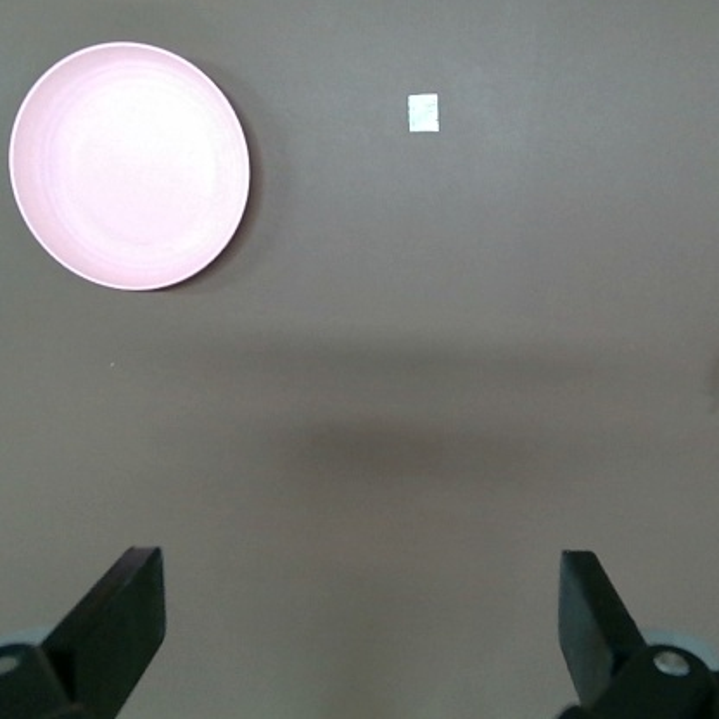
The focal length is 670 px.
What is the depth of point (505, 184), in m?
0.56
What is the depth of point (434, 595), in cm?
61.7
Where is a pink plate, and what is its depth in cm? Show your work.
Location: (130, 175)
Endpoints: (129, 44), (129, 289)
Apparent size = 289 - 44 = 245 px
Real size ≈ 20.0 cm
Depth = focal length * real size / apparent size = 670 * 20.0 / 245 = 54.7 cm
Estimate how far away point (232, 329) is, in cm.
58.7
